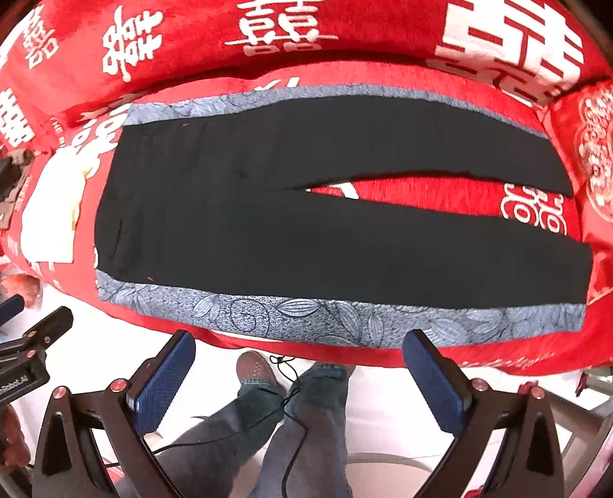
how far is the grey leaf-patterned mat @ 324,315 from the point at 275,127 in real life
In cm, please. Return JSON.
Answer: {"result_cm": 25.9}
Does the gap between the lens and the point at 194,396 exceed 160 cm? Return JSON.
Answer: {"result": false}
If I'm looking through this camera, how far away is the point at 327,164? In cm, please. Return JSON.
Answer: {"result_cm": 28.7}
